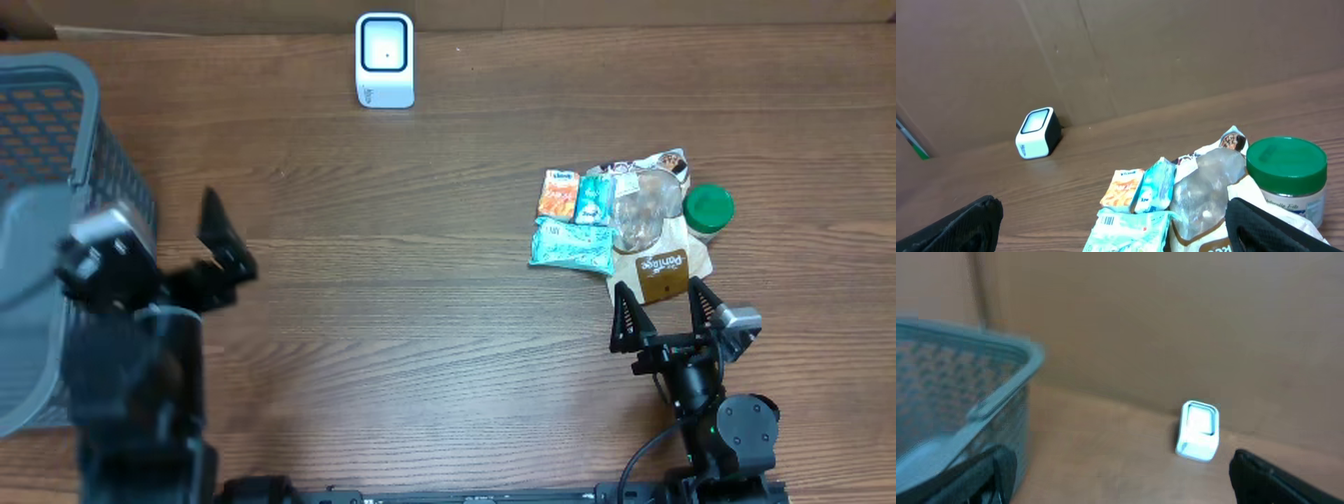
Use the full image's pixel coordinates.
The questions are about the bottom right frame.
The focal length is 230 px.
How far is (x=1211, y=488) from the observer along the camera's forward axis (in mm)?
497

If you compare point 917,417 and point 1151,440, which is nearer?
point 917,417

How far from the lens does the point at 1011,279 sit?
2.007ft

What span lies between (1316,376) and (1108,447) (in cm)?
53.2

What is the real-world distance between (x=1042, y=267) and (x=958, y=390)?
0.361 metres

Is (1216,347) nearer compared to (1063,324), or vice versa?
(1216,347)

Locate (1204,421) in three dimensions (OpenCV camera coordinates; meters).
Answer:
(0.209, 0.107, 0.568)

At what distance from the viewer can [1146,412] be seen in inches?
26.68

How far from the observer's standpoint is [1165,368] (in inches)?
24.97

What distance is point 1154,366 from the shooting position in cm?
64.0

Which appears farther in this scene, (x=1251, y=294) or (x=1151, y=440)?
(x=1151, y=440)

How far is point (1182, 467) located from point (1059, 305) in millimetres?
520

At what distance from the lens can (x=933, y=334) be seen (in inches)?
13.32

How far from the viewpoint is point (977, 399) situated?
419mm

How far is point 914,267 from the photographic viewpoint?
1.606 feet

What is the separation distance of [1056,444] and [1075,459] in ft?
0.207

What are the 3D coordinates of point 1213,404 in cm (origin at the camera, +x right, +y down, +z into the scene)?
(26.6, 7.3, 65.2)
